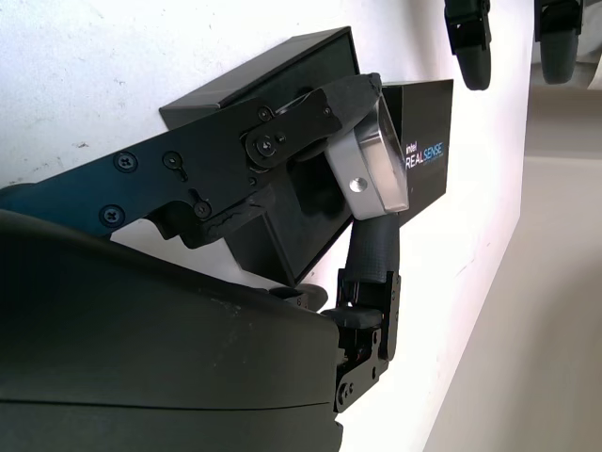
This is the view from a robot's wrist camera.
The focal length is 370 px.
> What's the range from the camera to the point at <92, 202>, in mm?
64 mm.
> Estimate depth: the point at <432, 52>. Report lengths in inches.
13.6 in.
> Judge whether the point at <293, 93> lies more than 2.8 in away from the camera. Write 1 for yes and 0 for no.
1
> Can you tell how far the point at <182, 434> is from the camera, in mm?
61 mm.
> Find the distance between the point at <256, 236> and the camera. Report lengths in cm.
16.1 cm.
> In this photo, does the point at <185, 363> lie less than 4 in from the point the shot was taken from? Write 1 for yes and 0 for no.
1
